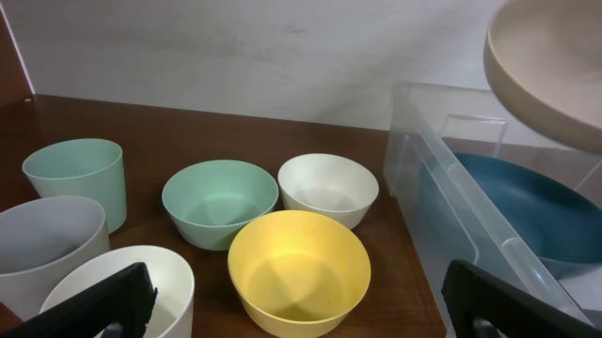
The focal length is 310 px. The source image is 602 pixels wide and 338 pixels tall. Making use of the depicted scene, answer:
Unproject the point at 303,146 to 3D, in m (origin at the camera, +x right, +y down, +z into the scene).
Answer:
(0.002, -0.039, 0.526)

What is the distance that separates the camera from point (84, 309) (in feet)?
0.217

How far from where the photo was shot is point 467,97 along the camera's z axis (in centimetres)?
42.4

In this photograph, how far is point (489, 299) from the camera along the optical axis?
74 mm

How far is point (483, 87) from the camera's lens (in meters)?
0.574

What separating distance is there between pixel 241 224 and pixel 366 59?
0.410m

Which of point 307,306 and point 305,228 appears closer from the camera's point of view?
point 307,306

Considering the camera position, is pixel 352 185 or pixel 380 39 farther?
pixel 380 39

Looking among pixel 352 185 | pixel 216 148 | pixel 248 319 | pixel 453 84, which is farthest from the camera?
pixel 453 84

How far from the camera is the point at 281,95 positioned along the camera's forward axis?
595 mm

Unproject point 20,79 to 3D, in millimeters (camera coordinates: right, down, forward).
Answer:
(-545, -175, 584)

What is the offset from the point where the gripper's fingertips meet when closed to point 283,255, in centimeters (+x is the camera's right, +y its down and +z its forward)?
(-1.8, 5.2, 21.0)

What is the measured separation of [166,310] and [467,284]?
0.204 metres

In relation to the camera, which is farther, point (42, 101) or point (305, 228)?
point (42, 101)

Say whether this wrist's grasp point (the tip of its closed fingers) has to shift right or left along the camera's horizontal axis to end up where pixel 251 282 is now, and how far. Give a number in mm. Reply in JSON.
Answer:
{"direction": "left", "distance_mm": 45}

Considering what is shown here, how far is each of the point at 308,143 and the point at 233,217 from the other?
0.233 m

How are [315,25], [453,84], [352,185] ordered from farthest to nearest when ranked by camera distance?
[453,84], [315,25], [352,185]

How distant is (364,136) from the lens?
587mm

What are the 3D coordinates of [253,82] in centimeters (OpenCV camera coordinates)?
(-9.3, -16.8, 58.4)

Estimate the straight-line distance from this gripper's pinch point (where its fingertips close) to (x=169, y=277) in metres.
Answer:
0.146

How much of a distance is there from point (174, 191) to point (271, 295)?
15.3 cm

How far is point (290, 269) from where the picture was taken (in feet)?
0.962

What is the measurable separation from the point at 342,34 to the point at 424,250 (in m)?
0.394

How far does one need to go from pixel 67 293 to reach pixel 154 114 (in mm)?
474

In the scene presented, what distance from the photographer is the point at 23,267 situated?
0.226m

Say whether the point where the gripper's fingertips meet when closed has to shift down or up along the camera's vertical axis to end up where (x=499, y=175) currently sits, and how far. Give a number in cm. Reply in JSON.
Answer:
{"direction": "up", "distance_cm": 2.7}

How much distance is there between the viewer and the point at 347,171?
0.402 meters
